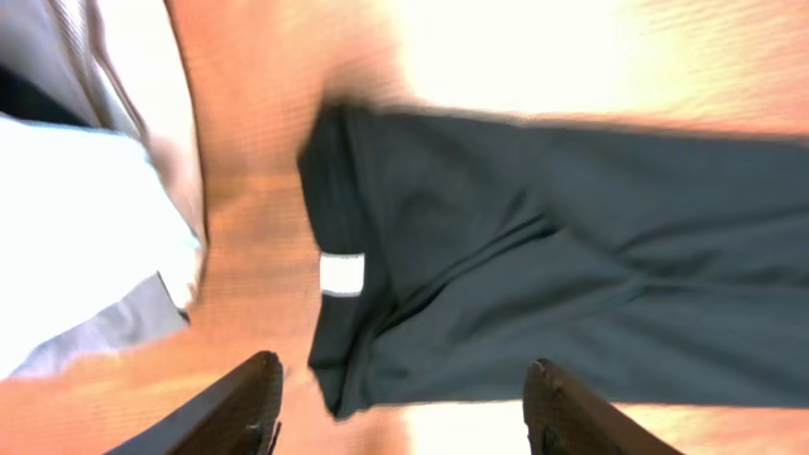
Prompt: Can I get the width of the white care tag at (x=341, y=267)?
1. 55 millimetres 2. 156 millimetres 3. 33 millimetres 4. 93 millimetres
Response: 3

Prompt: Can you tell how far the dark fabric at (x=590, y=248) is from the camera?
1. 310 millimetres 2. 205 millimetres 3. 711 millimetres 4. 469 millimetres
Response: 1

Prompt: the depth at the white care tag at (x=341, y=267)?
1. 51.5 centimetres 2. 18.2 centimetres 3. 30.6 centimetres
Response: 3

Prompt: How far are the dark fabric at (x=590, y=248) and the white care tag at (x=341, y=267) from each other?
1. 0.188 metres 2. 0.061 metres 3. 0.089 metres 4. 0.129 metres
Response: 1

